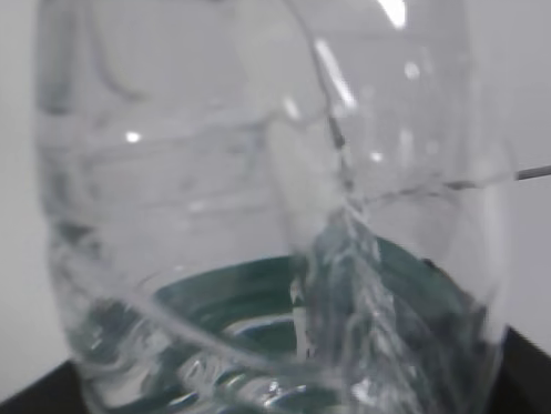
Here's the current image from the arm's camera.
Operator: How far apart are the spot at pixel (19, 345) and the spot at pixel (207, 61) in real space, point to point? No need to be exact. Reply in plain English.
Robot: Straight-line distance, the spot at pixel (19, 345) to the spot at pixel (207, 61): 18 cm.
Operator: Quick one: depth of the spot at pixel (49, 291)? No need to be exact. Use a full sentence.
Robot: From the lens, the spot at pixel (49, 291) is about 29 cm away.
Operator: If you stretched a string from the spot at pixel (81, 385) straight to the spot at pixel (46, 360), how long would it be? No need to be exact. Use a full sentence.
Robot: As the crow flies, the spot at pixel (81, 385) to the spot at pixel (46, 360) is 23 cm.
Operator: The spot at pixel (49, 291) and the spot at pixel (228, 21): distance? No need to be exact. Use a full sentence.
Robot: Between the spot at pixel (49, 291) and the spot at pixel (228, 21), the distance is 18 cm.
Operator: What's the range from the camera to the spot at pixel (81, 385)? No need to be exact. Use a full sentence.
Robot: Measured from the camera, the spot at pixel (81, 385) is 8 cm away.
